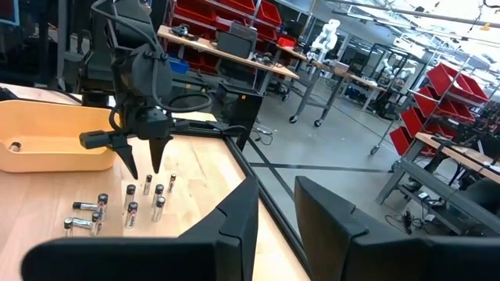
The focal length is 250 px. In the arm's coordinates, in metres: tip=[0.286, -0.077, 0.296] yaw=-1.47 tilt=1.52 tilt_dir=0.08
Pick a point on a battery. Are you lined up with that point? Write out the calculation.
Battery: at (133, 206)
Where the gripper would land if lowered straight down: below the image
Error right in the image ~ -0.129 m
Error up in the image ~ 0.226 m
Image right, in the arm's axes = (cos(yaw), sin(yaw)) = (cos(-1.47), sin(-1.47)) = (0.101, -0.995)
Image up, in the arm's axes = (-sin(yaw), cos(yaw)) = (0.995, 0.101)
Move = error right * image right + error up * image up = -0.129 * (0.101, -0.995) + 0.226 * (0.995, 0.101) = (0.212, 0.151) m
Target = tip + move = (0.286, -0.077) + (0.212, 0.151) = (0.498, 0.074) m
Length of the move = sqrt(0.212**2 + 0.151**2) = 0.260 m
Lined up (within 0.02 m)? 0.260 >= 0.02, so no
